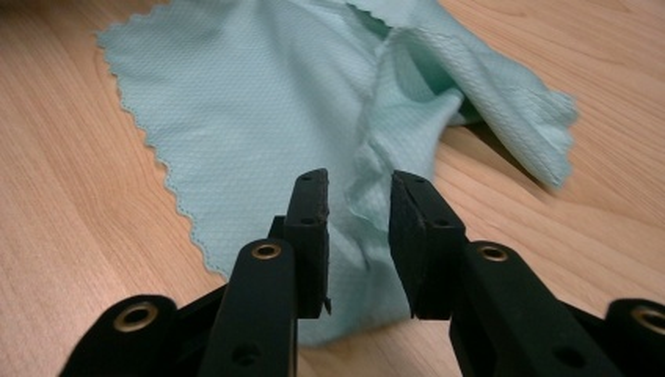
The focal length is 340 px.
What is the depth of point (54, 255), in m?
0.127
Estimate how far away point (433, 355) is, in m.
0.114
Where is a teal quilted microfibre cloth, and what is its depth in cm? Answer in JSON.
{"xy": [278, 88], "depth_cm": 17.7}
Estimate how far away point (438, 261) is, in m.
0.073
